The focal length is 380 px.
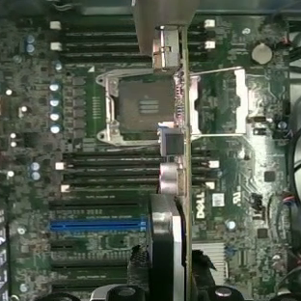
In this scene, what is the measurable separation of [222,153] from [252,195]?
0.05 meters

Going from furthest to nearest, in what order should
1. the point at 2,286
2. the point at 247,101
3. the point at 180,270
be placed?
the point at 2,286, the point at 247,101, the point at 180,270

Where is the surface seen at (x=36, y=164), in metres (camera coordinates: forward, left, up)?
(0.369, 0.111, -0.014)

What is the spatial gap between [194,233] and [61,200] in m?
0.14

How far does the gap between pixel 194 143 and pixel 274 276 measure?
0.526 ft

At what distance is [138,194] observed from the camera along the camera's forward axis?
37.9cm

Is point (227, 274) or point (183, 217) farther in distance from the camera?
point (227, 274)

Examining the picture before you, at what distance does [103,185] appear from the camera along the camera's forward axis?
0.38 meters

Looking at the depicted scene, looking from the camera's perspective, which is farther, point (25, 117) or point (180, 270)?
point (25, 117)

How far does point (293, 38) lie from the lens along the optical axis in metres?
0.39

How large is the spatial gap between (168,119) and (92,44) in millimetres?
104

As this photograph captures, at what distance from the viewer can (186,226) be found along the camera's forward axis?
13.8cm

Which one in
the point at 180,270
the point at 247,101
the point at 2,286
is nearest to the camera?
the point at 180,270

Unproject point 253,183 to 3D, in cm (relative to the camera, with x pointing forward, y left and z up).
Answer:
(38.4, -10.4, -3.4)

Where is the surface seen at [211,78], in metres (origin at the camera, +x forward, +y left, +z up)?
(0.378, -0.061, 0.072)

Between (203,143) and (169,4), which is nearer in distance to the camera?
(169,4)

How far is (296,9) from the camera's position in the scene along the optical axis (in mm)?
366

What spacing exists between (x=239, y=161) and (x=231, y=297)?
0.29m

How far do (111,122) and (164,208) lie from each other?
23.9 centimetres

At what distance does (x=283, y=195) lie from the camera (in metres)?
0.39

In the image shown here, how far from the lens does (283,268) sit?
1.248ft

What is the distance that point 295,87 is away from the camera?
39.1 centimetres

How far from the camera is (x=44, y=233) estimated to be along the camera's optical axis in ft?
1.24
